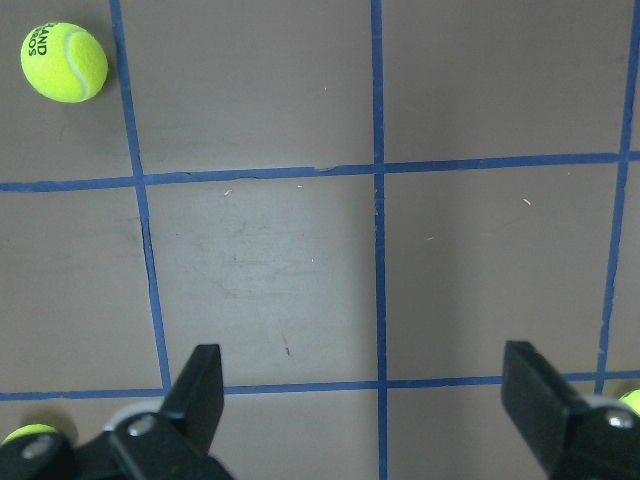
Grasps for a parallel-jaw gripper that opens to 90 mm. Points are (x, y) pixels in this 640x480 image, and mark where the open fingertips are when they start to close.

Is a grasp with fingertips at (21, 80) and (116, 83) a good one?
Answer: Yes

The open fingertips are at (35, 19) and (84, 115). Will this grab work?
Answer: Yes

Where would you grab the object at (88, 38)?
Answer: [[64, 114], [73, 12]]

